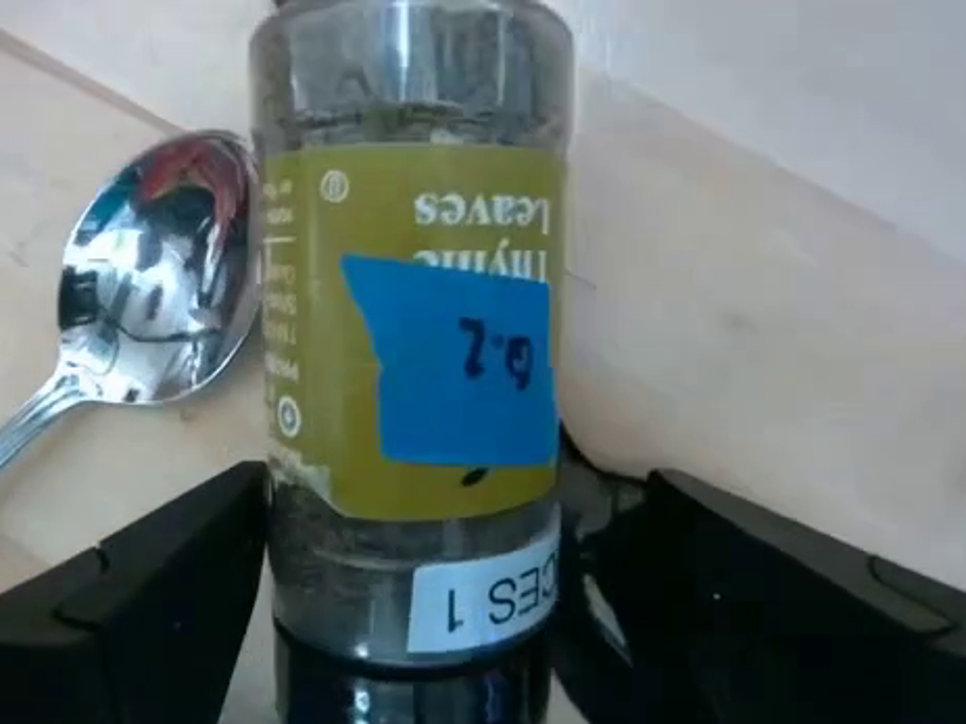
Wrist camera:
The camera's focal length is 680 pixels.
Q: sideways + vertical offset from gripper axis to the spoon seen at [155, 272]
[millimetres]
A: It's 51 mm to the left and 33 mm up in the gripper's frame.
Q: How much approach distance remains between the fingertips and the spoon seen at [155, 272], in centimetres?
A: Around 1.6 cm to go.
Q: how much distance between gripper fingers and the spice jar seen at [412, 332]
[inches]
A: My estimate: 1.5 in.
